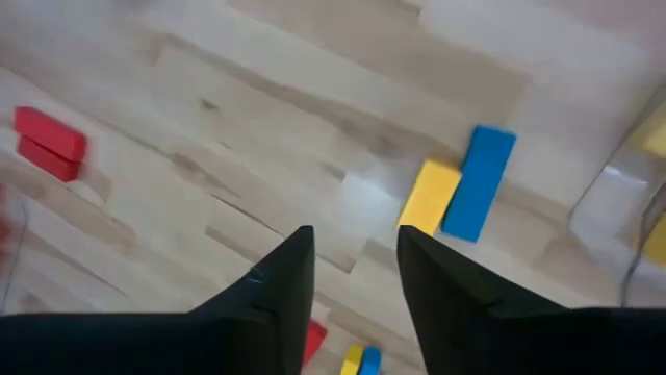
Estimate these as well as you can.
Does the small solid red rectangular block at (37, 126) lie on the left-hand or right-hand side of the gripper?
Left for the small solid red rectangular block at (37, 126).

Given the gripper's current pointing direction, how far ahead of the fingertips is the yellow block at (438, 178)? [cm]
14.7 cm from the fingertips.

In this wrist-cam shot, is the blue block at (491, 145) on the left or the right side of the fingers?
right

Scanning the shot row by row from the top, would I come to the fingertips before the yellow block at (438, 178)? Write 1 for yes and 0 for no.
0.

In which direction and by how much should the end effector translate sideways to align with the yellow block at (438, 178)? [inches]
Roughly 2.8 in to the right for the yellow block at (438, 178).

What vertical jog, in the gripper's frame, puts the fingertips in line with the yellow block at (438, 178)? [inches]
The up/down move of the end effector in its own frame that lines it up with the yellow block at (438, 178) is 1.2 in down.

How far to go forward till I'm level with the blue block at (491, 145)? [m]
About 0.154 m.

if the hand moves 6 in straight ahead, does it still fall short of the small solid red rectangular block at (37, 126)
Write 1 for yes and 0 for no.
1

